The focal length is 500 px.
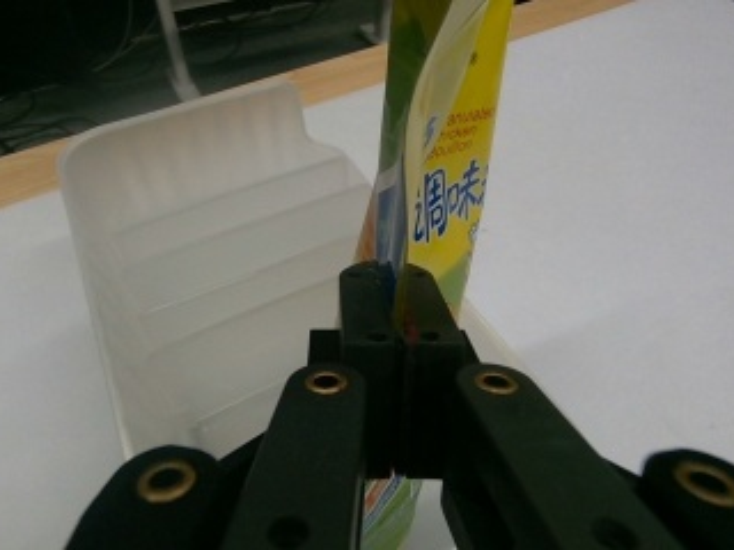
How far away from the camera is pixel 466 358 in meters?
0.09

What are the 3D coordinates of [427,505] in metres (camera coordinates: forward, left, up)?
(0.215, -0.026, -0.099)

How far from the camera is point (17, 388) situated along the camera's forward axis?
240 millimetres

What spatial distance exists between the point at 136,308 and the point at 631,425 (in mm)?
239

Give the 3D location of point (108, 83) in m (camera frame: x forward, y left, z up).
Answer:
(1.589, 0.862, 0.641)

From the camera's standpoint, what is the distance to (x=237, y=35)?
180.6 centimetres

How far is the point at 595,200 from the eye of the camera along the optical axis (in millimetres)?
346

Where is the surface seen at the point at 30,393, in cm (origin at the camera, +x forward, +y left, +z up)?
(23.9, 17.1, -6.0)

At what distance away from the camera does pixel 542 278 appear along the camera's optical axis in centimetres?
30.1

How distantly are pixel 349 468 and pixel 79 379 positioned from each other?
0.24 meters

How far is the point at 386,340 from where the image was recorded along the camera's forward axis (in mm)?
84

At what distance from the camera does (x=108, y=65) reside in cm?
162.2

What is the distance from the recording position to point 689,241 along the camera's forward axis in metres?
0.33

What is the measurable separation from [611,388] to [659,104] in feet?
0.92

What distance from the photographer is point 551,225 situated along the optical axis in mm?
328

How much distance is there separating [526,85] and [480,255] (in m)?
0.21

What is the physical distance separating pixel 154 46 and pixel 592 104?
1771mm

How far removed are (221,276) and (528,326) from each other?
6.55 inches

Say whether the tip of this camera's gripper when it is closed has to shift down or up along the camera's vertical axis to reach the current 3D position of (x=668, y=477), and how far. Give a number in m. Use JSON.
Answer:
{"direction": "down", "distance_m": 0.017}

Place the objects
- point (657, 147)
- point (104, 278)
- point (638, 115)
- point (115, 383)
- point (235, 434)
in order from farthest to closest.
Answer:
point (638, 115), point (657, 147), point (235, 434), point (104, 278), point (115, 383)

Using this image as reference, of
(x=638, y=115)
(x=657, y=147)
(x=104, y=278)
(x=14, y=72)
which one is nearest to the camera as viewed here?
(x=104, y=278)

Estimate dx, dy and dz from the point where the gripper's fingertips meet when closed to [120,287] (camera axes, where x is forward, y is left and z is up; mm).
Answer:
(92, 108, 1)

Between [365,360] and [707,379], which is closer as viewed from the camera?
[365,360]

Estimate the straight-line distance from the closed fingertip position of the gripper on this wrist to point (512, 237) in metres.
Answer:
0.23

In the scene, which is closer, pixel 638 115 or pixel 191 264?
pixel 191 264

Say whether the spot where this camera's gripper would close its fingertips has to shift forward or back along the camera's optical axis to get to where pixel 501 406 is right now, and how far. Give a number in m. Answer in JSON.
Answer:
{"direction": "back", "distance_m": 0.044}
